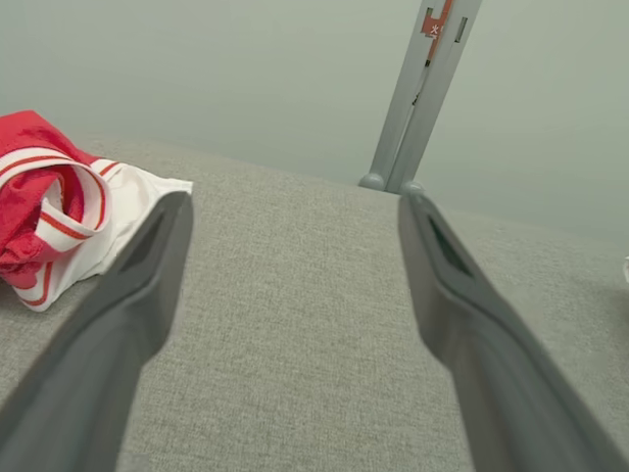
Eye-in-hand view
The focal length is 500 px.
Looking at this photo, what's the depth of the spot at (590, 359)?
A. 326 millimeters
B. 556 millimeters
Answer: A.
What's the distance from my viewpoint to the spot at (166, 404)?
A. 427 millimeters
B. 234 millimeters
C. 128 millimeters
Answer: B.
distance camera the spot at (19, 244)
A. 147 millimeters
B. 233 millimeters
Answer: B.
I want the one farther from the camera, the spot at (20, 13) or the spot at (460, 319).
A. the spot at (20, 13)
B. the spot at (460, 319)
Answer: A.
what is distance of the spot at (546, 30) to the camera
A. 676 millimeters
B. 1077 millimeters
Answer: A.
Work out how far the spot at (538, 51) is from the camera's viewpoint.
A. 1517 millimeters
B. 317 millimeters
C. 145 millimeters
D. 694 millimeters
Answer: D.
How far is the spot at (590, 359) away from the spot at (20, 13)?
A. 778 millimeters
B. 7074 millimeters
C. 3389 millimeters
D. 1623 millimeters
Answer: A.
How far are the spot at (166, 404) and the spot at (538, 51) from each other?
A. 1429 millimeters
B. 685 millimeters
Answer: B.
